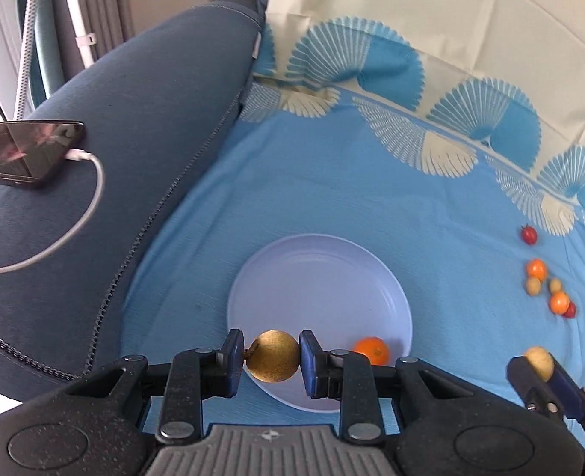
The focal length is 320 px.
The estimated depth of the blue patterned cloth at [367, 213] from the camera is 0.43 metres.
The picture puts the pale lilac plate at [303, 266] at a depth of 0.36 metres.
The nearer to the camera, of the golden-brown round fruit at [273, 356] and the phone at [21, 154], is the golden-brown round fruit.
Between the point at [191, 236] and the dark blue armrest at [110, 179], the object deeper in the scene is the point at [191, 236].
The distance from the camera to the point at [130, 301] is 0.31 metres.
Of the two, the point at [395, 283] and the point at [457, 120], the farther is the point at [457, 120].
The point at [74, 316] has a depth from the camera of 0.22 metres.
